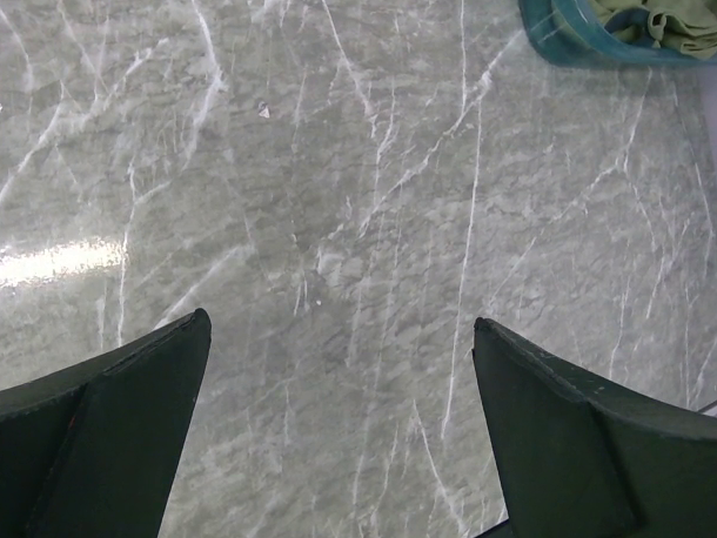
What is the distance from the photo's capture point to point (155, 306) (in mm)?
330

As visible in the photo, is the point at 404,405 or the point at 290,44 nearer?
the point at 290,44

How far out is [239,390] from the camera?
1.149ft

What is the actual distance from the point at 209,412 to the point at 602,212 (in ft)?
1.52

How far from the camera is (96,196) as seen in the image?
12.51 inches

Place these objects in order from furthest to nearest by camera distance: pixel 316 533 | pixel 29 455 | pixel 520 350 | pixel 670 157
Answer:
pixel 670 157
pixel 316 533
pixel 520 350
pixel 29 455

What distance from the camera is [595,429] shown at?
0.07 meters

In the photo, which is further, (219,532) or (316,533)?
(316,533)

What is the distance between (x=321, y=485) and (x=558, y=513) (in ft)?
1.06

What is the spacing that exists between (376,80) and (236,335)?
25.3 cm

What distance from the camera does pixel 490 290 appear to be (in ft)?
1.49

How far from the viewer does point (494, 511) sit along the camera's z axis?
0.44m

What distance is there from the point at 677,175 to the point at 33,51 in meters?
0.69

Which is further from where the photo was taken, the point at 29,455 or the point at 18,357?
the point at 18,357

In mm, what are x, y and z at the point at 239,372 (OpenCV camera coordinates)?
(-91, 80, 351)

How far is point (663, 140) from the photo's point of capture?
0.57m

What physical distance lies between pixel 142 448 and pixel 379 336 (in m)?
0.30

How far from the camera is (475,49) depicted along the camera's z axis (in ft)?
1.50

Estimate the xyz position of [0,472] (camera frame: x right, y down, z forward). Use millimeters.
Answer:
(-50, 28, 63)

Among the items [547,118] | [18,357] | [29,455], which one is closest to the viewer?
[29,455]

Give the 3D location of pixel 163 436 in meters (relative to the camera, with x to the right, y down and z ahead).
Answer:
(-0.049, 0.043, 0.116)

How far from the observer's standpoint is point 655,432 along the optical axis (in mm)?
62

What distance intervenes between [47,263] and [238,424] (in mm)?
174
